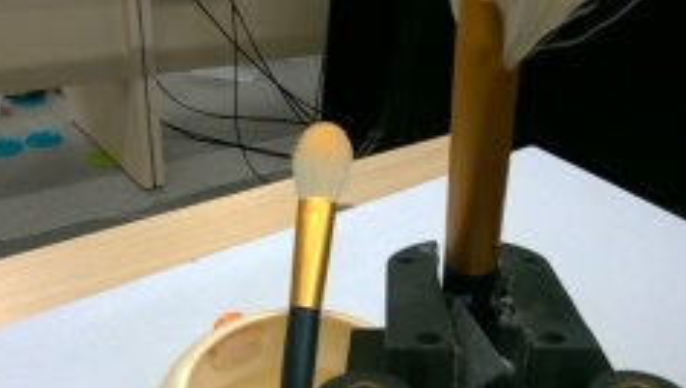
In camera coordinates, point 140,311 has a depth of 394mm.
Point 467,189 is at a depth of 93mm.
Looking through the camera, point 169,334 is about 378mm away.
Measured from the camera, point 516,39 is 83mm away.
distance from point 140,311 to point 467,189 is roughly 340mm
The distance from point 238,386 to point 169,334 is 128mm.
